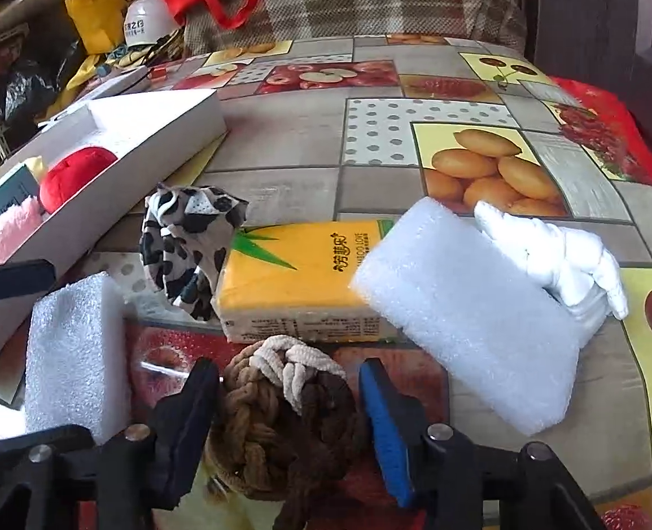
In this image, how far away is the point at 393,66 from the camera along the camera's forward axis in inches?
15.00

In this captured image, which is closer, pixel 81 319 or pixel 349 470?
pixel 349 470

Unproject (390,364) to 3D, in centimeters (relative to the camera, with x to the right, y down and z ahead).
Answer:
(2.6, 3.9, 13.2)

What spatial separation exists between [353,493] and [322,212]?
15.0cm

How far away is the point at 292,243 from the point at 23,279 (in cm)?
13.6

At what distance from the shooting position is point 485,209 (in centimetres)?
13.7

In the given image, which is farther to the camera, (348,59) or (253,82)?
(348,59)

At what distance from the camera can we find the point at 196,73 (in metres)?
0.479

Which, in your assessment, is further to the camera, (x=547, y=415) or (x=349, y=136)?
(x=349, y=136)

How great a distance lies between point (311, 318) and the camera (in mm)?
128

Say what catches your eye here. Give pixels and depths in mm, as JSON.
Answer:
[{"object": "cow-print cloth", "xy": [191, 249], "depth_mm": 145}, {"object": "yellow tissue pack", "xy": [297, 276], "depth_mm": 132}, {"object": "white glove", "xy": [558, 254], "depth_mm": 120}]

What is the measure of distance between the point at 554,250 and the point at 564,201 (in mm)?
101

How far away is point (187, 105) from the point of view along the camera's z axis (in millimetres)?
284

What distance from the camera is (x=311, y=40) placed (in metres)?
0.522

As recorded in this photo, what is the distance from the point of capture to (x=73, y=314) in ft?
0.428

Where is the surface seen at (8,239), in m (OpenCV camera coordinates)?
(-0.206, -0.019, 0.157)

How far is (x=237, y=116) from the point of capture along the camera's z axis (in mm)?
314

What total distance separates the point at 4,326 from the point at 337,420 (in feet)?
0.676
